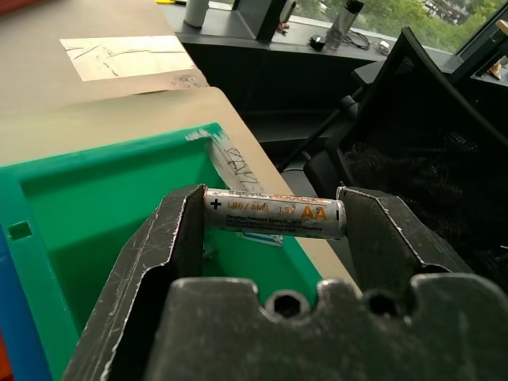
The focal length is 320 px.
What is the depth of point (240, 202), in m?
0.10
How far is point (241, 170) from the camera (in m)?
0.20
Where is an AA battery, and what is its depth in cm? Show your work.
Location: (247, 209)
Endpoints: (205, 208), (346, 221)
Apparent size = sqrt((346 - 205)^2 + (221 - 208)^2) = 142 px
True size ≈ 4.5 cm
Depth = focal length * true size / apparent size = 320 * 4.5 / 142 = 10.1 cm
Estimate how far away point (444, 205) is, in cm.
78.4
